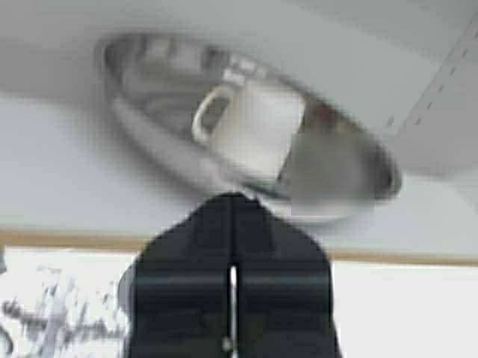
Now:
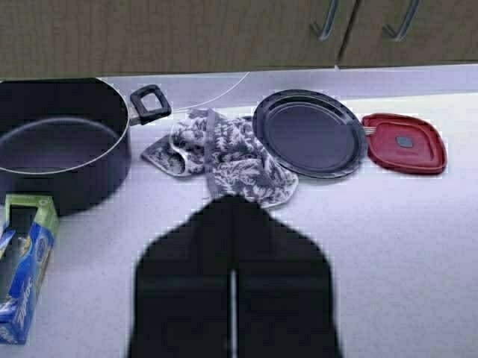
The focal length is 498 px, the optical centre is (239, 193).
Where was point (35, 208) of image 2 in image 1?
out of view
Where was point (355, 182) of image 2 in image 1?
out of view
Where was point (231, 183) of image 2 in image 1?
out of view
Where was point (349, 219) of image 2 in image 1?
out of view
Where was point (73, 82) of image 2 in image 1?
out of view
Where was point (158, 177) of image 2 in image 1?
out of view
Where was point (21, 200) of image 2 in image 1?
out of view
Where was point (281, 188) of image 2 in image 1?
out of view
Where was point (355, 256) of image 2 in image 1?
out of view
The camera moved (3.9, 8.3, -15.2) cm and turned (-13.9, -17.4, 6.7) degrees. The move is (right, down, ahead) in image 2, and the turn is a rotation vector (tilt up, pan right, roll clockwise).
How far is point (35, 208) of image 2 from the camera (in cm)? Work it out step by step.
In image 1: out of view, so can't triangulate
Estimated depth ≈ 65.5 cm
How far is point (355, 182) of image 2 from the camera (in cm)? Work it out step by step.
In image 1: out of view, so can't triangulate
Estimated depth ≈ 85.5 cm
